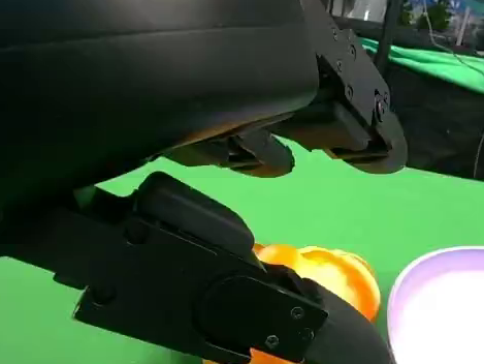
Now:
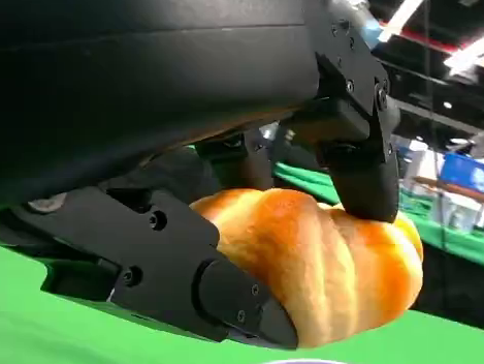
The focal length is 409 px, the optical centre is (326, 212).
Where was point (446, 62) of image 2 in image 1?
out of view
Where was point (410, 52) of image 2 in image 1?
out of view
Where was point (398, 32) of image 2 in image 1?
out of view
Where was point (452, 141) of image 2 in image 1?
out of view
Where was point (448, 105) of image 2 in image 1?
out of view
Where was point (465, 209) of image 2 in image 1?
out of view
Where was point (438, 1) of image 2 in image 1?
out of view
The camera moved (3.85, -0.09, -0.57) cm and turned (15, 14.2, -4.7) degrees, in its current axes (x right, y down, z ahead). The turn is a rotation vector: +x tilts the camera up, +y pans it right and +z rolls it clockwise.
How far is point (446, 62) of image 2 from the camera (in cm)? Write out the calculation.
In image 1: out of view, so can't triangulate
Estimated depth ≈ 575.3 cm
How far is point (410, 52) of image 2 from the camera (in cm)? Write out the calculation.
In image 1: out of view, so can't triangulate
Estimated depth ≈ 576.5 cm
